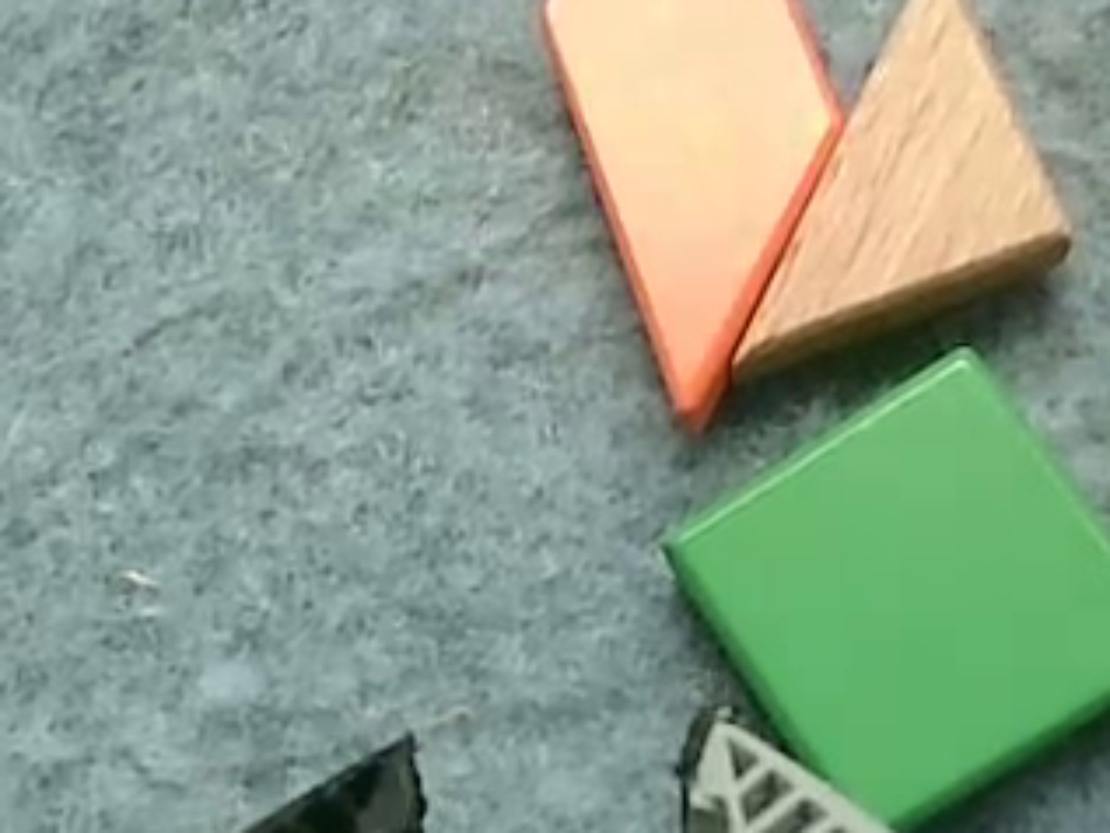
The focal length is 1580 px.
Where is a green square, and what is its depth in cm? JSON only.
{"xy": [929, 589], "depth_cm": 14.6}
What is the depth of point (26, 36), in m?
0.194
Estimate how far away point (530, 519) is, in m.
0.165
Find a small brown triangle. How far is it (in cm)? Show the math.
Pixel: (912, 190)
Endpoints: (832, 161), (1047, 264)
Span in pixels = √((1047 - 832)² + (264 - 161)²) = 238 px
Real span ≈ 2.3 cm
Depth = focal length · real span / span in pixels = 1580 · 2.3 / 238 = 15.3 cm
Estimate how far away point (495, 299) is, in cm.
17.2
